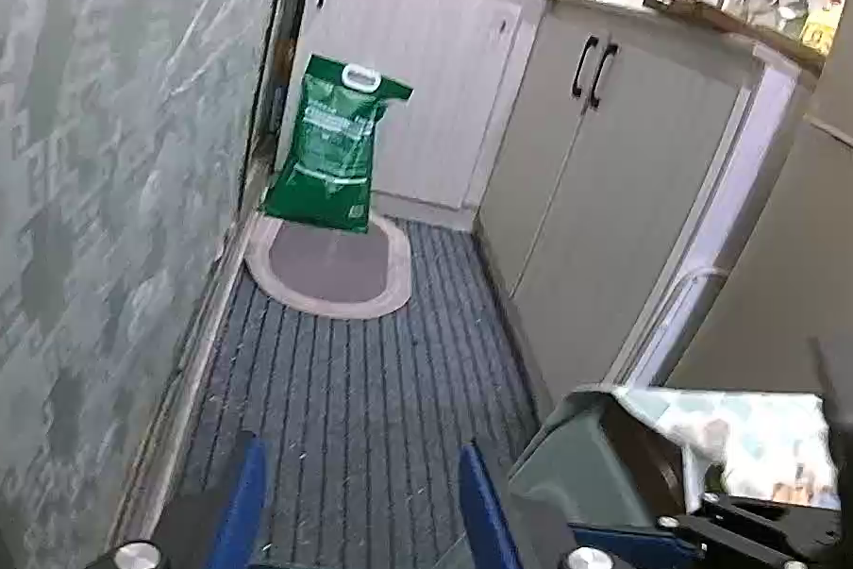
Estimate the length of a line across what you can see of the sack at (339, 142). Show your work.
Real size ≈ 41.6 cm
Endpoints: (315, 224), (362, 67)
Apparent size = √((362 − 315)² + (224 − 67)²) = 164 px
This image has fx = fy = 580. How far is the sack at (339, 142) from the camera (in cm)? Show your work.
Depth = focal length × real size ÷ apparent size = 580 × 41.6 ÷ 164 = 147.1 cm
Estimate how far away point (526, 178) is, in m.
1.282
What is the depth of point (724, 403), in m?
0.371
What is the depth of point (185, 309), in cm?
76.5
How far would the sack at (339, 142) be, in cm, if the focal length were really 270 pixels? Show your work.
Depth = focal length × real size ÷ apparent size = 270 × 41.6 ÷ 164 = 68.5 cm
